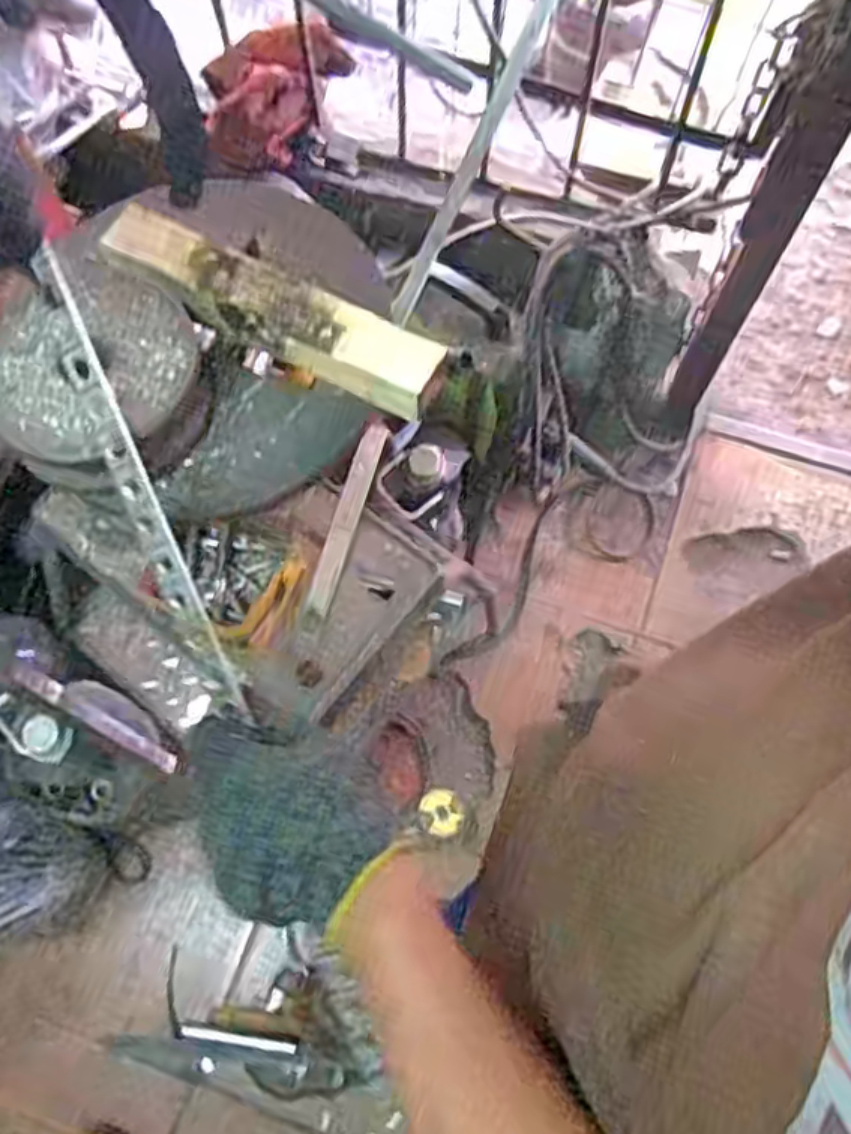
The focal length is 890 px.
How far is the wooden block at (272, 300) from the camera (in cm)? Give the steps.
Edge pixels: (103, 233), (430, 391)
Real span ≈ 22.4 cm
Apparent span = sqrt((430 - 103)^2 + (391 - 233)^2) = 363 px
Distance = focal length * real span / apparent span = 890 * 22.4 / 363 = 54.9 cm
